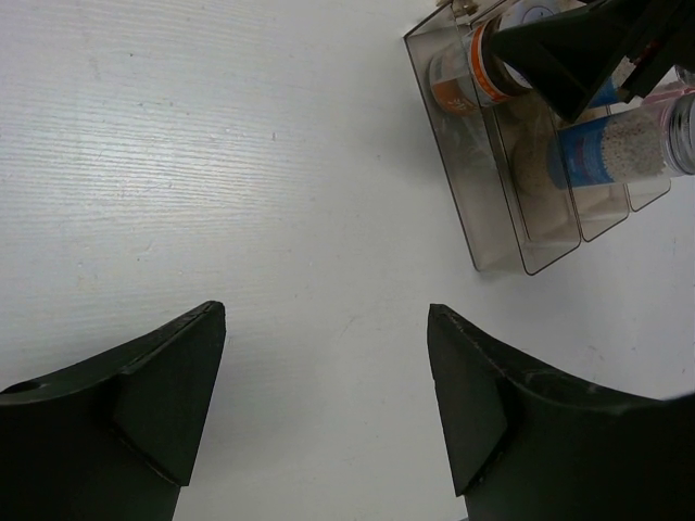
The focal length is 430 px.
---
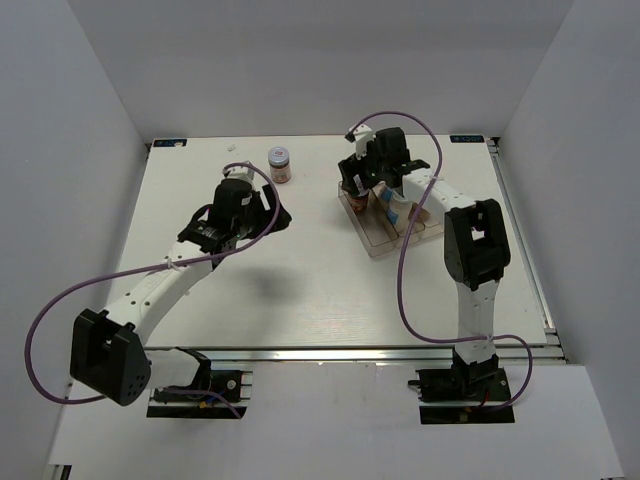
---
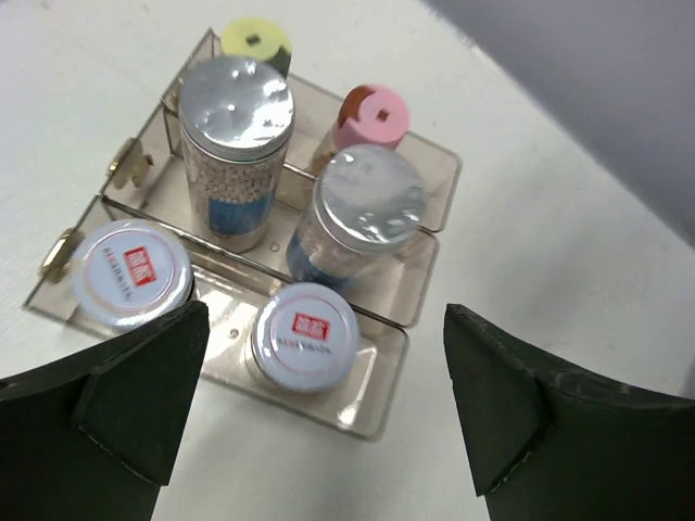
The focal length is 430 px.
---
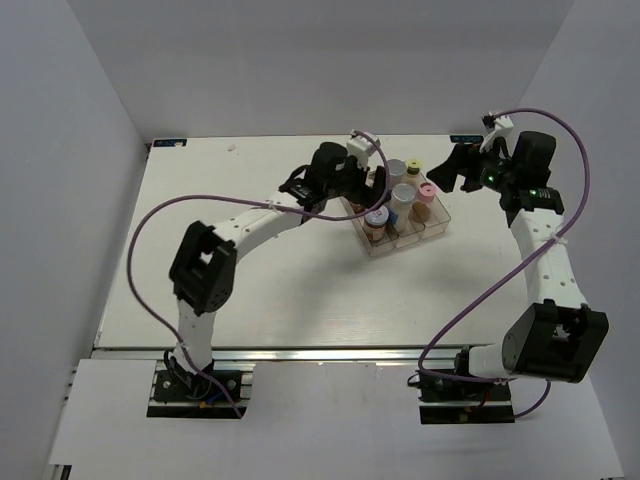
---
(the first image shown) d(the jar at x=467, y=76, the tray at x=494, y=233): 15.3 centimetres.
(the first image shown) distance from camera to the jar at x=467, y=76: 32.8 centimetres.
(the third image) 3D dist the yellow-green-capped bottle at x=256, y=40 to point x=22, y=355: 26.5 centimetres.
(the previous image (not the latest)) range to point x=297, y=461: 31.2 centimetres.
